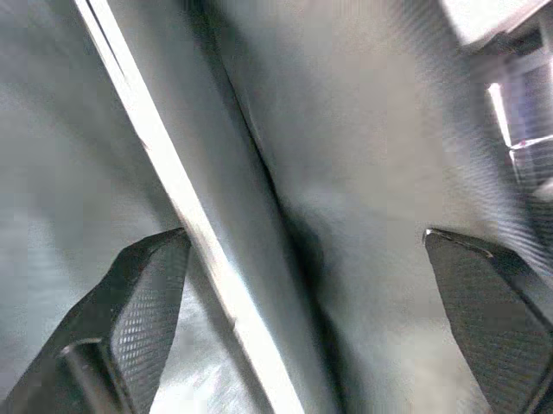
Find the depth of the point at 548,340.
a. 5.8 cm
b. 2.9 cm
a
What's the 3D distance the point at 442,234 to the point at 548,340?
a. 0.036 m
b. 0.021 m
a
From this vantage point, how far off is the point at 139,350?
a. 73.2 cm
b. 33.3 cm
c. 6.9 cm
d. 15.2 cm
c
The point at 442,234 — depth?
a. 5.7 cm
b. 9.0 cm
b
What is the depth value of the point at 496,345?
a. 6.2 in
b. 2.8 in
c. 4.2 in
b
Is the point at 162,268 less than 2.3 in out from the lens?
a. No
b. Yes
a
